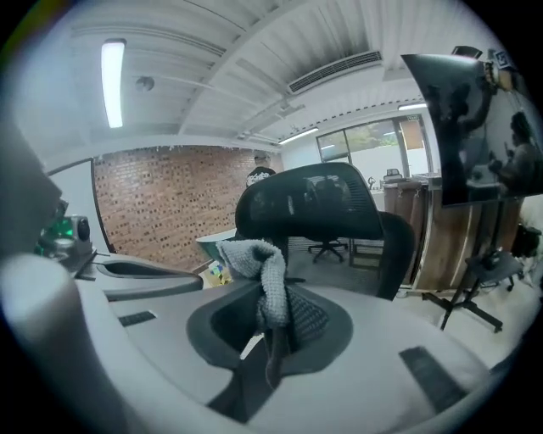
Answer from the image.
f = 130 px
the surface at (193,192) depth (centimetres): 220
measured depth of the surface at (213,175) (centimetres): 252
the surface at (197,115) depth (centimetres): 178
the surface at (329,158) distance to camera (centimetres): 371
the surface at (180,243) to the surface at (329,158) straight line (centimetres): 453
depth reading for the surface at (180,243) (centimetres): 197
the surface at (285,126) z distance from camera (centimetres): 316
